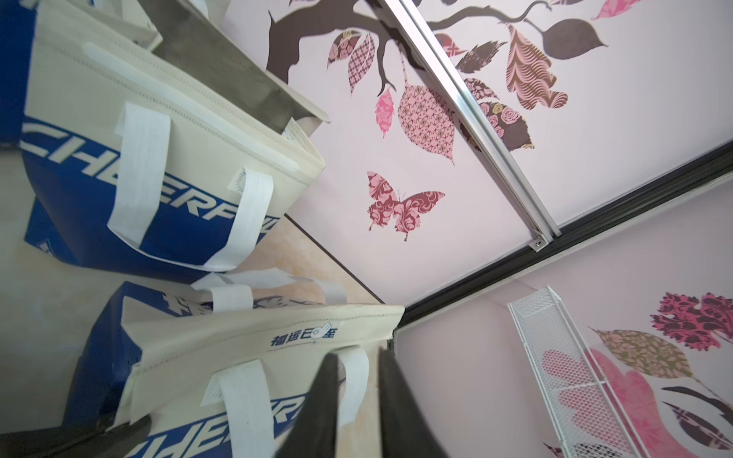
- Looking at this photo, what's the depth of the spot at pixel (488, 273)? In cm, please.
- roughly 62.6 cm
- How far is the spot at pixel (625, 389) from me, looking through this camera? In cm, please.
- roughly 36.7 cm
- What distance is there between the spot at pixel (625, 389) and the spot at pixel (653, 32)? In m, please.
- roughly 0.497 m
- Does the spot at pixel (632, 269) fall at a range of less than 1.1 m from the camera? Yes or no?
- yes
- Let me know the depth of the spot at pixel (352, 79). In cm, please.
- roughly 47.6 cm
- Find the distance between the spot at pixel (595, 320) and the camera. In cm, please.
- roughly 44.4 cm
